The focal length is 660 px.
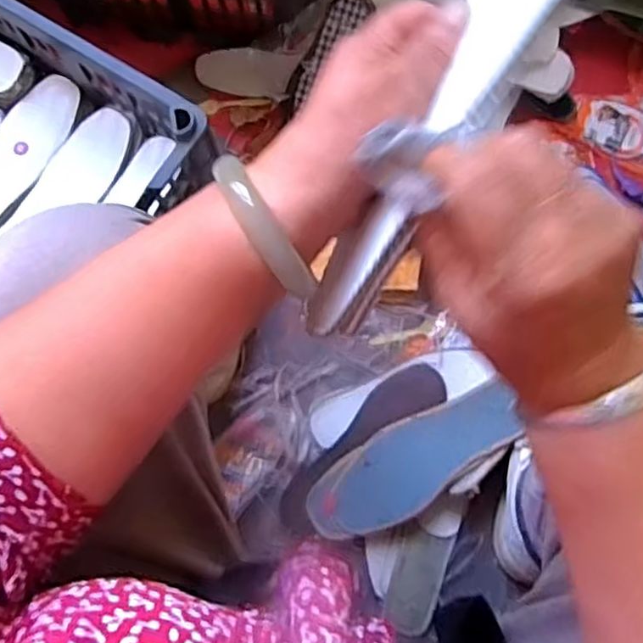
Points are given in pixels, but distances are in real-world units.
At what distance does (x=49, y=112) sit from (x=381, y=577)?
2.042 ft

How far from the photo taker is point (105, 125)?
0.668m

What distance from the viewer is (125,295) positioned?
0.929ft

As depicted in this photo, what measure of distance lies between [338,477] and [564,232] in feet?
1.996

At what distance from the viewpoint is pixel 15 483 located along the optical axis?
0.295 metres

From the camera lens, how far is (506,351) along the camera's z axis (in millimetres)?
260

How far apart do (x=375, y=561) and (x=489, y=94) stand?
64.5 centimetres

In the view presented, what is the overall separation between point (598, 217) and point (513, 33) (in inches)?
3.64

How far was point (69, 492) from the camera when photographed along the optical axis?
307 millimetres

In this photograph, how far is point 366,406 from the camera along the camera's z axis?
0.827 meters

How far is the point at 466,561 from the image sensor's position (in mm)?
820

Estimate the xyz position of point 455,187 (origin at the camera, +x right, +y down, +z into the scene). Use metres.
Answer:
(0.049, -0.050, 0.234)

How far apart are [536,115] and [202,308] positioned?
0.709 meters

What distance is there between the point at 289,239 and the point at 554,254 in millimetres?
108

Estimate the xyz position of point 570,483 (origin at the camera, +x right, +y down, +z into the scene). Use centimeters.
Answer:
(10.0, 5.8, 29.3)

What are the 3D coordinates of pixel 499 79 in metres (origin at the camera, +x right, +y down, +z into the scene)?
(0.075, -0.103, 0.263)

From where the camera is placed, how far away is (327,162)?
27.4cm

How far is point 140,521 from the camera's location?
41.6 cm
